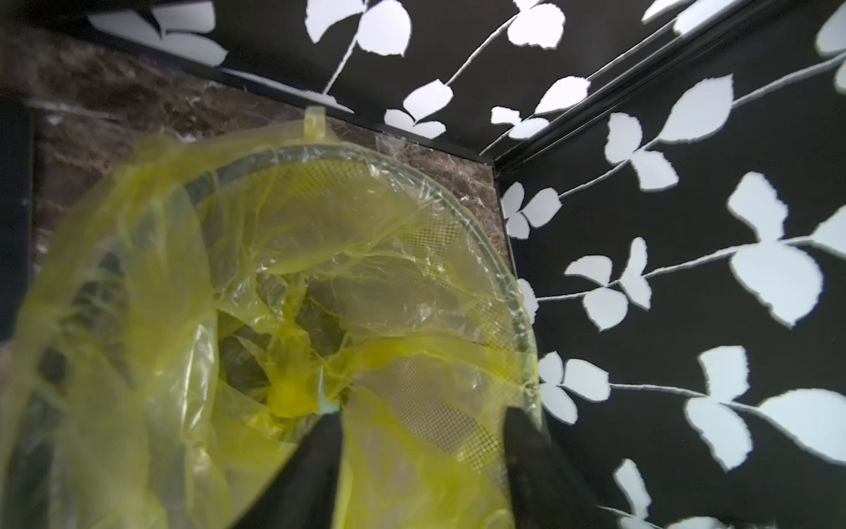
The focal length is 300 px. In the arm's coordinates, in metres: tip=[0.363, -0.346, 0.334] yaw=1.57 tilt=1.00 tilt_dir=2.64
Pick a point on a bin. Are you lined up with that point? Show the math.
Bin: at (320, 180)
Going straight down, the gripper lands at: (255, 394)
Offset right in the picture ≈ -0.019 m, ignoring height (the point only appears right of the landing spot because of the viewpoint)
Offset up in the picture ≈ 0.117 m
Picture right, in the arm's axes = (cos(yaw), sin(yaw)) = (cos(1.57), sin(1.57)) = (0.001, 1.000)
Picture up, in the arm's axes = (-sin(yaw), cos(yaw)) = (-1.000, 0.001)
Move = offset right · picture right + offset up · picture up = -0.019 · (0.001, 1.000) + 0.117 · (-1.000, 0.001) = (-0.117, -0.019) m
New position = tip + move = (0.363, -0.346) + (-0.117, -0.019) = (0.246, -0.365) m
Distance to move = √((-0.117)² + (-0.019)²) = 0.119 m
Lined up (within 0.02 m)? 0.119 ≥ 0.02, so no
